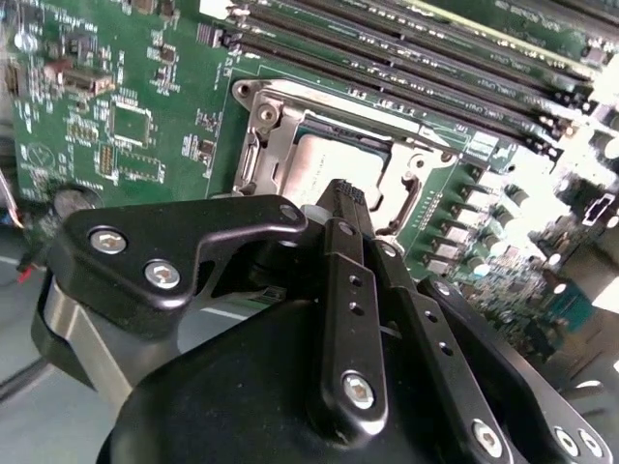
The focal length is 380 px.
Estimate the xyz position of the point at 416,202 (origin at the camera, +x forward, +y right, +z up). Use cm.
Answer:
(17.7, 5.0, 1.3)

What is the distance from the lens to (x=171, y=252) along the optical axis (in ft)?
0.26

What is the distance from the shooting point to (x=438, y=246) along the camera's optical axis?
0.632 ft

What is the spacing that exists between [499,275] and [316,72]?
146 millimetres

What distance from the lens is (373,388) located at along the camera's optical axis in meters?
0.07

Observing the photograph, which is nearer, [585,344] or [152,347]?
[152,347]

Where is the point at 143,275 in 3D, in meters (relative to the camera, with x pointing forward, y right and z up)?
(0.070, -0.030, -0.008)

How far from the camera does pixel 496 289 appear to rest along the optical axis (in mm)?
215

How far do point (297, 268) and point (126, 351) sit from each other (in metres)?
0.06

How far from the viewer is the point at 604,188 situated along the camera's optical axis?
17.2 cm

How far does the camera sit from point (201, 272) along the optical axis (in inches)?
3.87

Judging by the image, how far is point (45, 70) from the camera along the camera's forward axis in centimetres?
14.6

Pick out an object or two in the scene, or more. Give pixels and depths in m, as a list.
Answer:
- cpu cover [281, 106]: 0.159 m

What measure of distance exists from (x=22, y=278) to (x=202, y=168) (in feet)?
0.34

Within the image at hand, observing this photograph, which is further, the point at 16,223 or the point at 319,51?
the point at 16,223

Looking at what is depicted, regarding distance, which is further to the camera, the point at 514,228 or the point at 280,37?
the point at 514,228

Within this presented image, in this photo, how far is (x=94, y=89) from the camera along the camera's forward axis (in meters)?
0.15

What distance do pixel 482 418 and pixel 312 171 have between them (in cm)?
12.1
